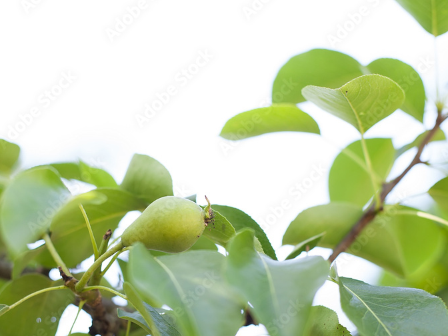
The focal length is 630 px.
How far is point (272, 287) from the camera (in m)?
0.242
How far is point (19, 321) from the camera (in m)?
0.378
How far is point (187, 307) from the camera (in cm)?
23.3
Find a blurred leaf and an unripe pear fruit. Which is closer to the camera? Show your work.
Blurred leaf: pixel (193, 304), depth ≈ 23.5 cm
Unripe pear fruit: pixel (167, 225), depth ≈ 28.6 cm
Comparison: 23.5 < 28.6
Answer: blurred leaf
